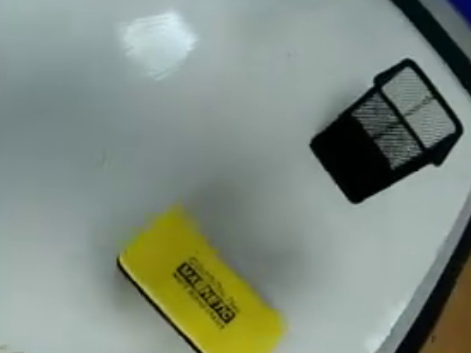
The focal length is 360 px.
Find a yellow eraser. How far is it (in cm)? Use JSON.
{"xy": [170, 263], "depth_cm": 21.2}
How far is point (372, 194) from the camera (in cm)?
29.6
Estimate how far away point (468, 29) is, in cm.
152.3
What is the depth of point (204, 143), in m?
0.28
